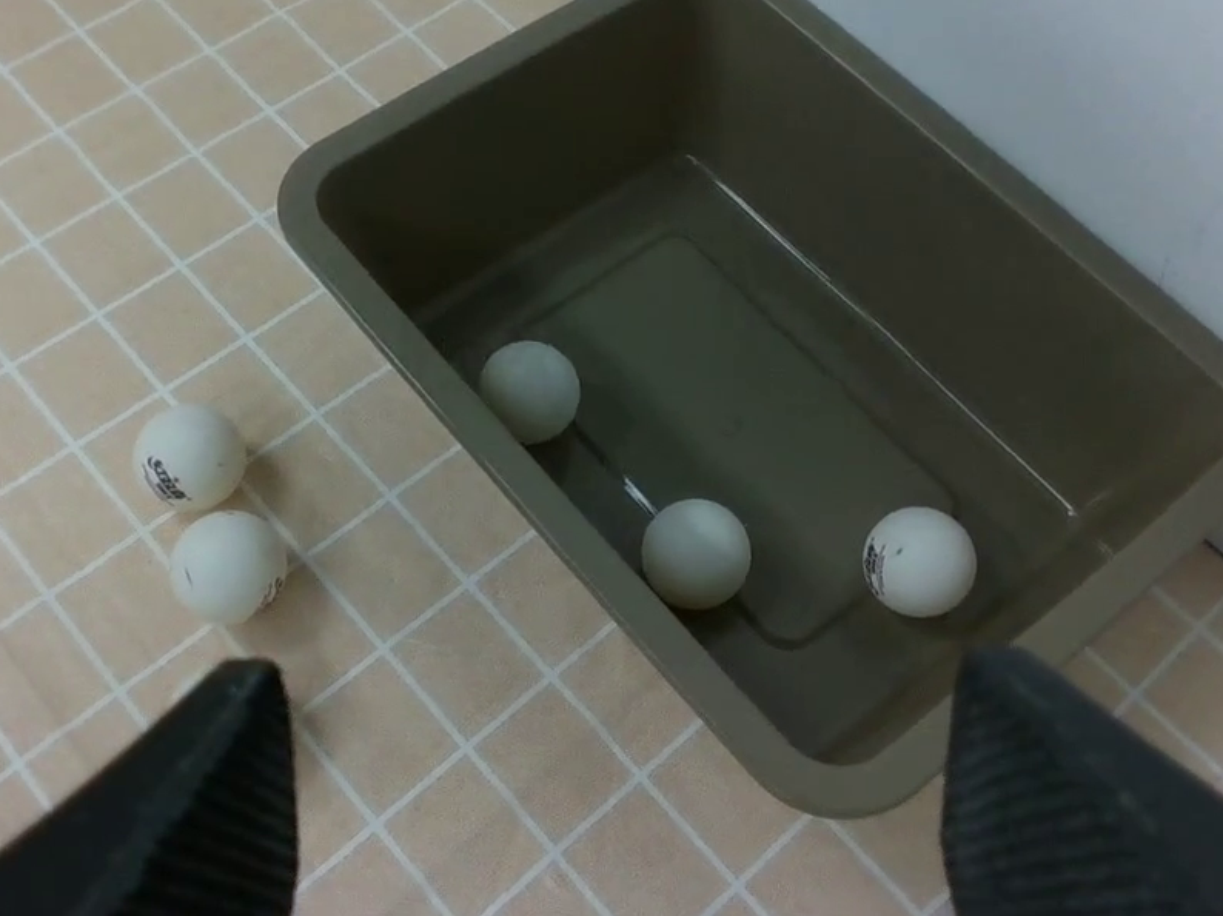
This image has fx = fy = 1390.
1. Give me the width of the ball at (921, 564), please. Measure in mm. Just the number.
39
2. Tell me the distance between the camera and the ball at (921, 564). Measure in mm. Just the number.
492
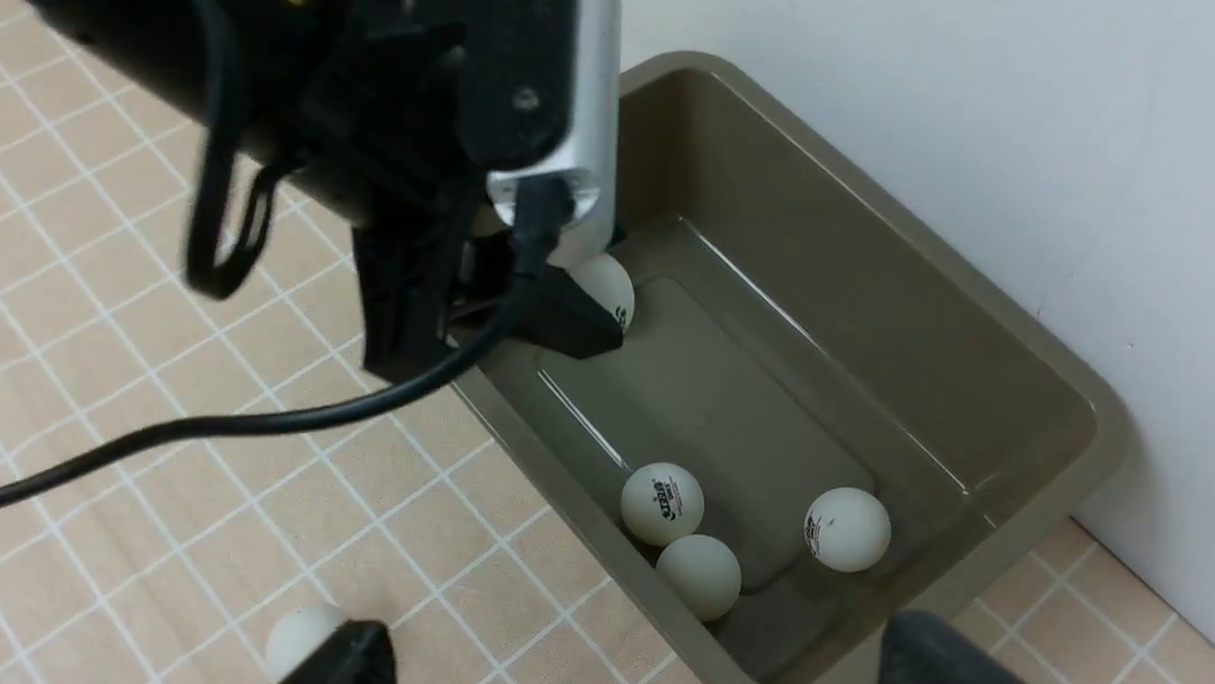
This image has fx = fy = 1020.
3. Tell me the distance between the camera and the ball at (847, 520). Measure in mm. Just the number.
470
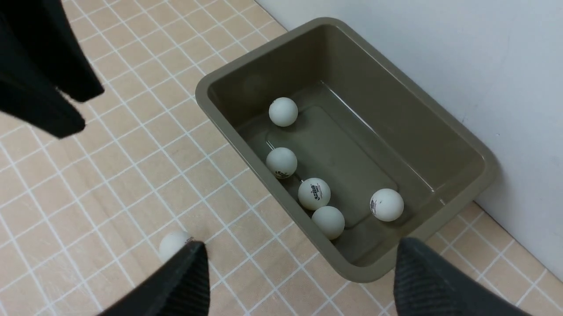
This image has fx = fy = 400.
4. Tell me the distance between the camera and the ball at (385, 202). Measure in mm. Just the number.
469
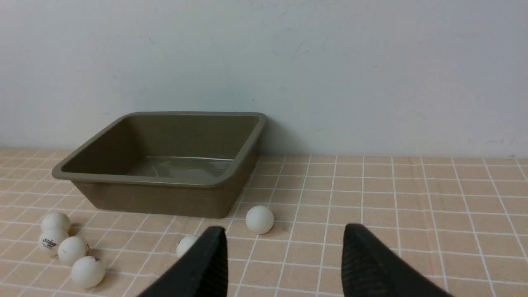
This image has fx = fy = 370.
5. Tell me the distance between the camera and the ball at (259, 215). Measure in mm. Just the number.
514
